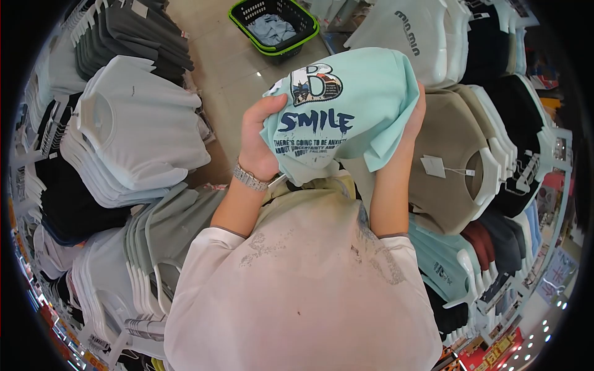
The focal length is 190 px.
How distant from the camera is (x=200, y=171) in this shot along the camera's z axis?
1.870 metres

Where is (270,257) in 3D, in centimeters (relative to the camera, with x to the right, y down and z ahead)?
(-3.7, 9.5, 24.2)

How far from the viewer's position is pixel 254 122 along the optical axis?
0.655 feet

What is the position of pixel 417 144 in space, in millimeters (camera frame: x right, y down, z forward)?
(436, -153, 585)

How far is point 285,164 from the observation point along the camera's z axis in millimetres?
213

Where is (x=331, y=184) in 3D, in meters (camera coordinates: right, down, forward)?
(0.077, -0.005, 0.440)

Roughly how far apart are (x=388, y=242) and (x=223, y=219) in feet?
1.032

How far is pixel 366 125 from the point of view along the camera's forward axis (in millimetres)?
196

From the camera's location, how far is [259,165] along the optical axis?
24.4 centimetres

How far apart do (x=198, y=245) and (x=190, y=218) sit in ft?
1.051

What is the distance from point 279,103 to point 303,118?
2.9cm

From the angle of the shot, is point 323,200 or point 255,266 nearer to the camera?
point 255,266

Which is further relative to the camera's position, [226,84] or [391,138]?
[226,84]

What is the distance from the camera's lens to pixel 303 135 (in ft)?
0.623

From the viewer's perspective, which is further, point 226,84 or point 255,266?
point 226,84

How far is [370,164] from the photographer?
0.262 m

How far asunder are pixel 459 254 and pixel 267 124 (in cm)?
75.6

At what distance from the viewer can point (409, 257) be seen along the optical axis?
29.3 centimetres

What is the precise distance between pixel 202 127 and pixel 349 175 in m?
1.037

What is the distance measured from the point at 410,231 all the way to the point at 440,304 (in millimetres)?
508

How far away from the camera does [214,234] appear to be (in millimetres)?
320

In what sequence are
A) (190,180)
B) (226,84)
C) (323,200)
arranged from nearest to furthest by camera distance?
(323,200), (226,84), (190,180)

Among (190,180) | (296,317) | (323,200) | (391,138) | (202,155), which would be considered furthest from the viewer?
(190,180)
